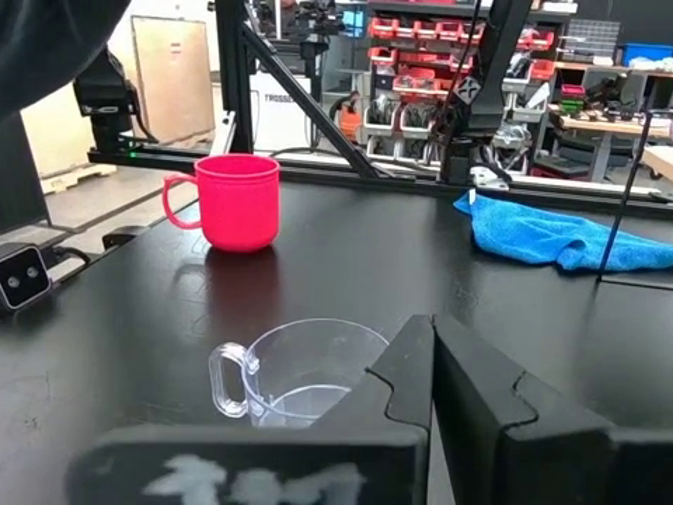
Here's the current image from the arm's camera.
Prompt: Relative to the gripper, is the red mug on the left side?
Response: yes

Prompt: Would 50 cm of travel straight ahead put the fingertips short of the red mug?
Response: no

